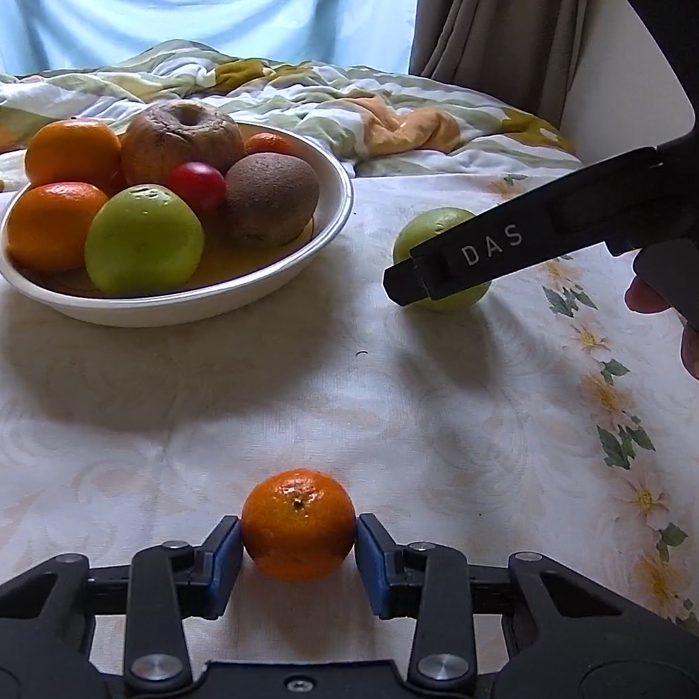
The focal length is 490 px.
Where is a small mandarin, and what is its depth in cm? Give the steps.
Position in the image: (299, 524)
Edge pixels: (298, 468), (298, 582)
Span in the image = 582 - 468 = 114 px
Real span: about 3.3 cm
Depth = focal length * real span / span in the image = 490 * 3.3 / 114 = 14.2 cm
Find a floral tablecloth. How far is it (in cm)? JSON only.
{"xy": [106, 419], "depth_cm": 18.5}
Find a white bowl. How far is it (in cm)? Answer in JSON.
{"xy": [333, 178], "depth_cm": 24.1}
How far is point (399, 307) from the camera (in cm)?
22.9
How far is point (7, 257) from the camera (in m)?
0.20
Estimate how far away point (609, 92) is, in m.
0.75
